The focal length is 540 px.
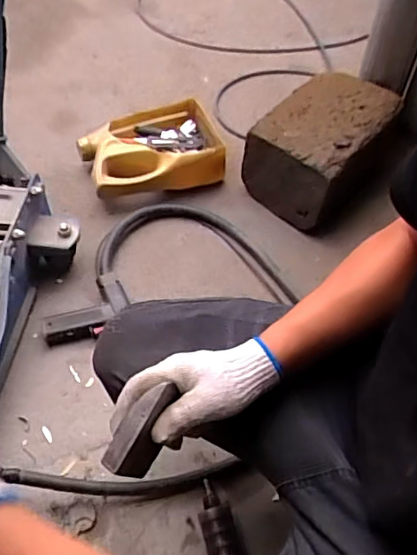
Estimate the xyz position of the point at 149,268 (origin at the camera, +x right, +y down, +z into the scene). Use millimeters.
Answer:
(-117, -17, 1060)

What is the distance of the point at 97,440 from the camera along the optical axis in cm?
85.5

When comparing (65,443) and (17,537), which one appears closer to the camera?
(17,537)

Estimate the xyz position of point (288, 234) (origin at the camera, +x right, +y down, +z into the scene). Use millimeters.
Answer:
(164, -89, 1122)

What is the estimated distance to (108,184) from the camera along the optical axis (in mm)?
1118

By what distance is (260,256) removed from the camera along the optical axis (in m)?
1.10

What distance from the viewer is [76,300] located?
0.98 m

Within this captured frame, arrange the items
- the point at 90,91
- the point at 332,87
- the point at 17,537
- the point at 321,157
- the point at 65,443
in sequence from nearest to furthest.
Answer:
the point at 17,537 → the point at 65,443 → the point at 321,157 → the point at 332,87 → the point at 90,91

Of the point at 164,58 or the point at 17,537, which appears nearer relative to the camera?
the point at 17,537

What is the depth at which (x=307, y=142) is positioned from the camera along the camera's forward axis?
3.492 ft

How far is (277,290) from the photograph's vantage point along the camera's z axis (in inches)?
40.98

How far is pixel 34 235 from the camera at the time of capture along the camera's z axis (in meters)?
0.97

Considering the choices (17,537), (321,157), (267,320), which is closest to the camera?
(17,537)

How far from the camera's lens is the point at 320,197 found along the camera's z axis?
106.7 cm

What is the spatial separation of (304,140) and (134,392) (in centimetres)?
73.7

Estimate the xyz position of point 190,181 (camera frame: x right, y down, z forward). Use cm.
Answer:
(-3.9, -20.9, 117.8)

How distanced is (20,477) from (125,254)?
1.543 feet

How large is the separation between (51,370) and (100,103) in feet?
2.46

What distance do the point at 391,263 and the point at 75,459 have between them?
57.4cm

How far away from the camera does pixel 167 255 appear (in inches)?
42.67

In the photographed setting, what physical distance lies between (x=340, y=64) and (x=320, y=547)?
1416mm

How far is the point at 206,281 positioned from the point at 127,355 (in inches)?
17.13

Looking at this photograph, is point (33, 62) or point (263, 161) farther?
point (33, 62)
